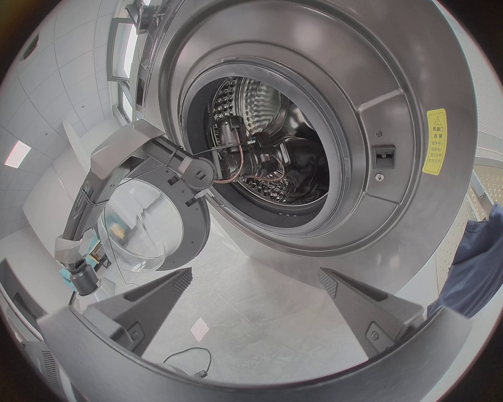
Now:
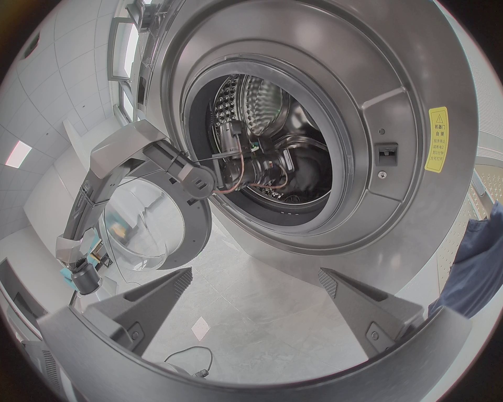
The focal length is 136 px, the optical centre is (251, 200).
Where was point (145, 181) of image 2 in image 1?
[144, 183]
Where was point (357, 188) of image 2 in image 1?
[355, 190]
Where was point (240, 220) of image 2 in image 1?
[239, 221]
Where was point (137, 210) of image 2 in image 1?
[135, 211]
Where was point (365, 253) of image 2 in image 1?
[363, 255]
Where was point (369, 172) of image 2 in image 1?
[366, 174]
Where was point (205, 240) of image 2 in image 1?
[204, 241]
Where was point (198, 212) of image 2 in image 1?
[197, 213]
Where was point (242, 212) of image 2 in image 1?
[240, 213]
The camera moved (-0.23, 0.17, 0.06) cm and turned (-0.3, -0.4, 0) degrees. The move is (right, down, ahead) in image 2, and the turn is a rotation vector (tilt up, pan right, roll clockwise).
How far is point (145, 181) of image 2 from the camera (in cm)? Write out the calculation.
Match in image 1: (144, 183)
Lens distortion: too large to triangulate
Depth by eye ≈ 30.4 cm
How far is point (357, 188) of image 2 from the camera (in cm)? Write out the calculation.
Match in image 1: (355, 190)
Lens distortion: too large to triangulate
Depth by eye ≈ 12.6 cm
